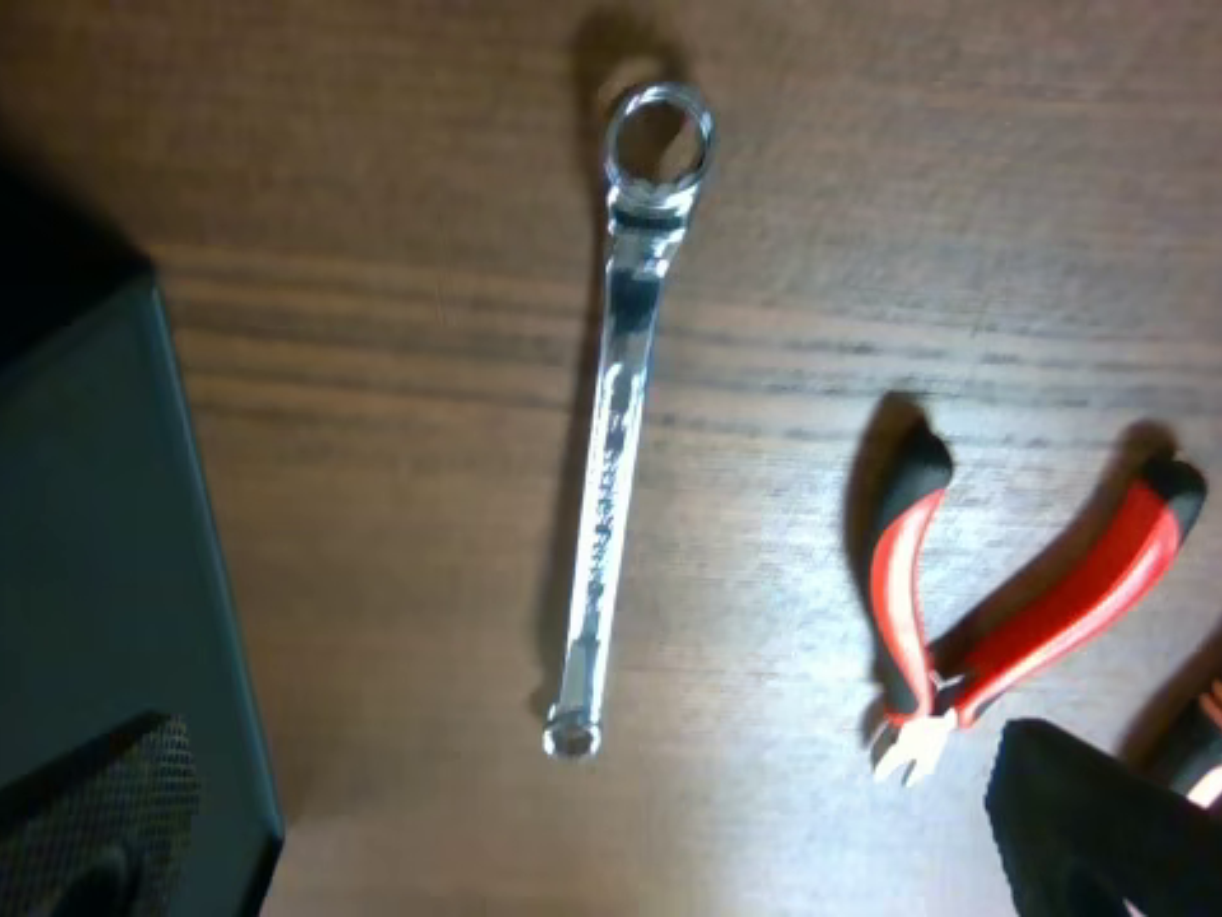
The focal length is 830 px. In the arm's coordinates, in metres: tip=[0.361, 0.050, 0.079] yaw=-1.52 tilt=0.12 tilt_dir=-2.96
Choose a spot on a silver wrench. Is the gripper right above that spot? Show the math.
Silver wrench: at (653, 207)
Where the gripper would land: (586, 416)
Error right in the picture ≈ 0.011 m
Error up in the picture ≈ 0.042 m
Picture right, in the arm's axes = (cos(yaw), sin(yaw)) = (cos(-1.52), sin(-1.52)) = (0.051, -0.999)
Picture up, in the arm's axes = (-sin(yaw), cos(yaw)) = (0.999, 0.051)
Move = error right · picture right + error up · picture up = 0.011 · (0.051, -0.999) + 0.042 · (0.999, 0.051) = (0.043, -0.009) m
Target = tip + move = (0.361, 0.050) + (0.043, -0.009) = (0.404, 0.041) m
Length of the move = √(0.043² + (-0.009)²) = 0.044 m
Lined up (within 0.02 m)? 0.044 ≥ 0.02, so no
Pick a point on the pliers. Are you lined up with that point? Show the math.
Pliers: at (935, 704)
Where the gripper would land: (586, 416)
Error right in the picture ≈ 0.086 m
Error up in the picture ≈ -0.079 m
Picture right, in the arm's axes = (cos(yaw), sin(yaw)) = (cos(-1.52), sin(-1.52)) = (0.051, -0.999)
Picture up, in the arm's axes = (-sin(yaw), cos(yaw)) = (0.999, 0.051)
Move = error right · picture right + error up · picture up = 0.086 · (0.051, -0.999) + (-0.079) · (0.999, 0.051) = (-0.075, -0.090) m
Target = tip + move = (0.361, 0.050) + (-0.075, -0.090) = (0.286, -0.040) m
Length of the move = √((-0.075)² + (-0.090)²) = 0.117 m
Lined up (within 0.02 m)? 0.117 ≥ 0.02, so no
